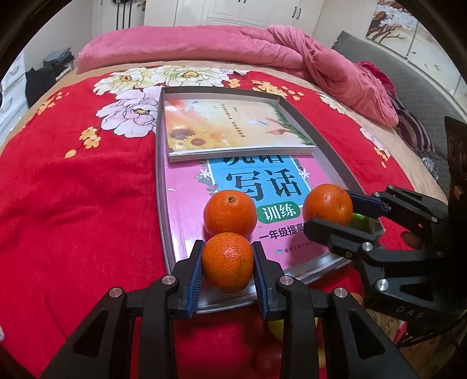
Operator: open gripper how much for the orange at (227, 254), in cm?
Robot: About 2.9 centimeters.
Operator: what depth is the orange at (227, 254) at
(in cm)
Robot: I'd estimate 9.4 centimeters.
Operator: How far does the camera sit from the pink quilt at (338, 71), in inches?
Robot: Estimated at 16.9 inches.
